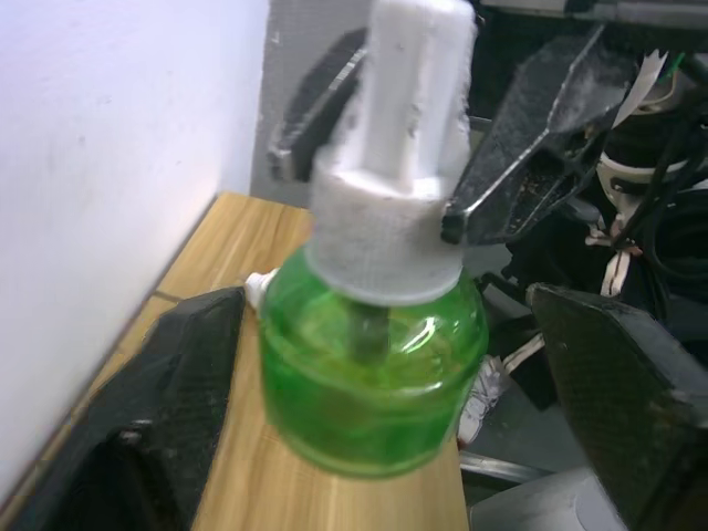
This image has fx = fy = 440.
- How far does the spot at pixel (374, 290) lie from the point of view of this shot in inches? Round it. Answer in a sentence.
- The distance between the lens and the spot at pixel (374, 290) is 3in.
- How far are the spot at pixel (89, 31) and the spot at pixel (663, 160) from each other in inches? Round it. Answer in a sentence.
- Between the spot at pixel (89, 31) and the spot at pixel (663, 160), the distance is 14in.
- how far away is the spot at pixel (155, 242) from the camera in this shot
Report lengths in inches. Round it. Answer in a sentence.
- The spot at pixel (155, 242) is at a depth of 17in.
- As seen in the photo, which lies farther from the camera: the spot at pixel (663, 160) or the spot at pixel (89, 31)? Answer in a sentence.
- Comparing the spot at pixel (89, 31) and the spot at pixel (663, 160), the more distant object is the spot at pixel (89, 31).
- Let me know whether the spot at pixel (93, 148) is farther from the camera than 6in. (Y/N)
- Y.
